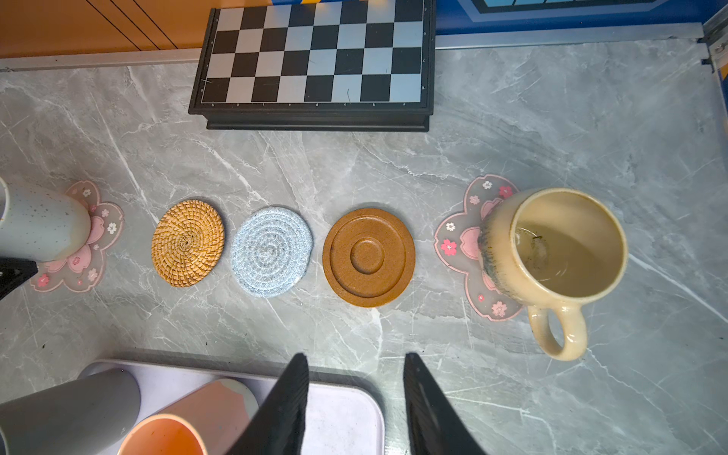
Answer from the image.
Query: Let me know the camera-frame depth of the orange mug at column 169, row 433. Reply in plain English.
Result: It's about 25.3 cm away.
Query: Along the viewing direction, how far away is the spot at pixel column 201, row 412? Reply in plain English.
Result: Depth: 22.1 cm.
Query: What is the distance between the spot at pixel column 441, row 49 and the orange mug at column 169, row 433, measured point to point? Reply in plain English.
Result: Around 52.8 cm.
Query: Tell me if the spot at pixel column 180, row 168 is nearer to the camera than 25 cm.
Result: No.
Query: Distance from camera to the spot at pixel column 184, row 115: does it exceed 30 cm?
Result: Yes.
